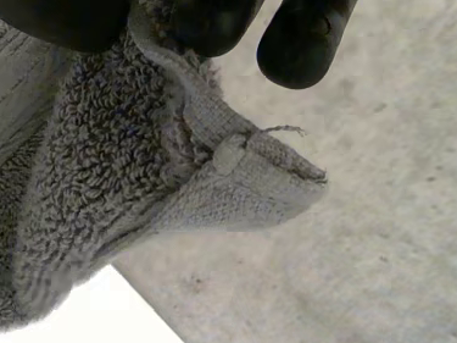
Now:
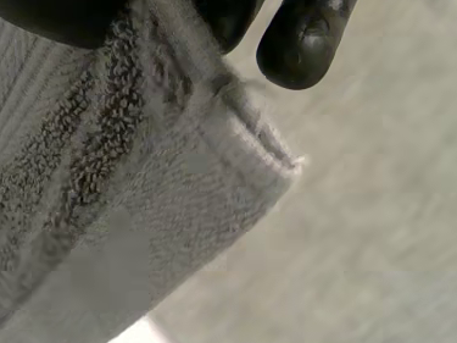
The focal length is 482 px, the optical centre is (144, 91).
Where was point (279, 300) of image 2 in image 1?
out of view
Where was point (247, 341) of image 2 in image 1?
out of view
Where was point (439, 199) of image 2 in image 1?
out of view
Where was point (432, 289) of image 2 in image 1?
out of view
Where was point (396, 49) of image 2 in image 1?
out of view
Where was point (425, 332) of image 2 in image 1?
out of view
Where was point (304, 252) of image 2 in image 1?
out of view
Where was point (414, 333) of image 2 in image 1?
out of view
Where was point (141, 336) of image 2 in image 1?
out of view
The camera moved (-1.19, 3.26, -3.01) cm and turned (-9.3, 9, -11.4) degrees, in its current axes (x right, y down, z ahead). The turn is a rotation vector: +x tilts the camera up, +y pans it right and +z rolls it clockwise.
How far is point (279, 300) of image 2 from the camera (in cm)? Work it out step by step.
In image 1: out of view, so can't triangulate
Depth by eye: about 63.6 cm
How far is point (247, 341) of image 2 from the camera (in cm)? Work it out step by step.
In image 1: out of view, so can't triangulate
Depth by eye: about 64.8 cm
